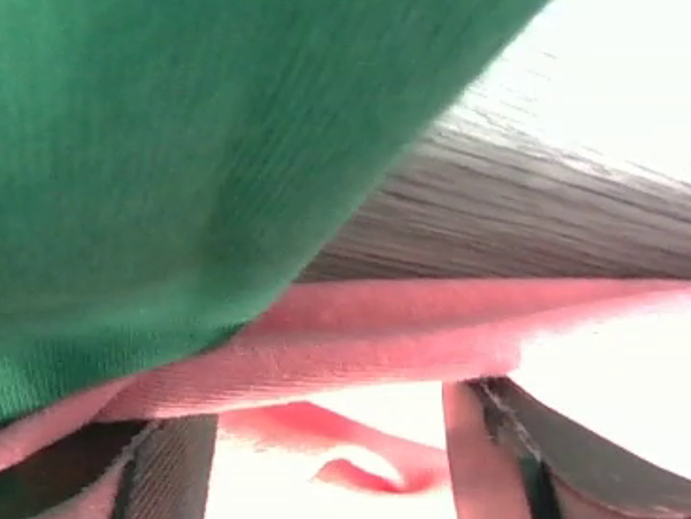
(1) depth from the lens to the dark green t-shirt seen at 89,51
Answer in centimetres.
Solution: 8.6 centimetres
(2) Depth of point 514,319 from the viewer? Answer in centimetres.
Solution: 13.3 centimetres
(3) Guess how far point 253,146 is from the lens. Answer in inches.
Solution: 3.9 inches
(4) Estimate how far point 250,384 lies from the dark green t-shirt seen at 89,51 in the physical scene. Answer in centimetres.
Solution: 6.0 centimetres
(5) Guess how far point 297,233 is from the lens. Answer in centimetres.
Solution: 11.1 centimetres
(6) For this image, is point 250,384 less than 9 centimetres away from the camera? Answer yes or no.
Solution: no
